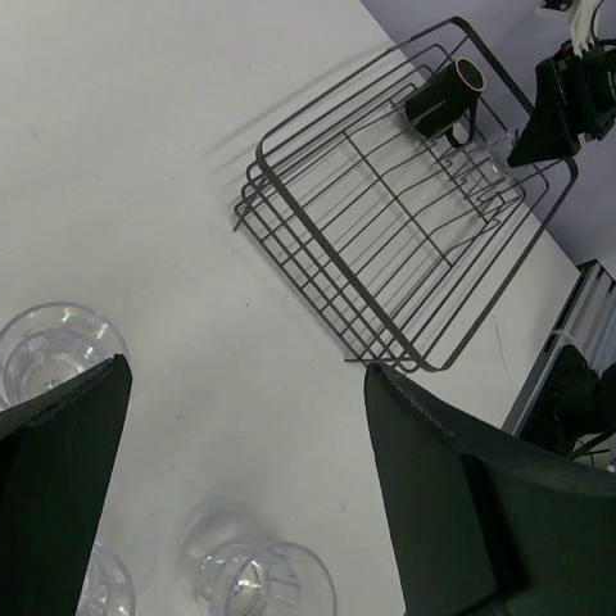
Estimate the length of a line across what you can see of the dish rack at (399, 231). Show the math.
Actual size ≈ 34.2 cm
Edge pixels: (324, 92), (497, 299)
Size in pixels = √((497 - 324)² + (299 - 92)²) = 270 px
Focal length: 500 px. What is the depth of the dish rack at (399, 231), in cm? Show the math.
Distance = focal length × actual size / size in pixels = 500 × 34.2 / 270 = 63.3 cm
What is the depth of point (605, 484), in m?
0.059
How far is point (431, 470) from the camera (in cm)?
9.2
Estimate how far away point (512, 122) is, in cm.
73.8
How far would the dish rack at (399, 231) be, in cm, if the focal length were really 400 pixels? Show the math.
Distance = focal length × actual size / size in pixels = 400 × 34.2 / 270 = 50.7 cm
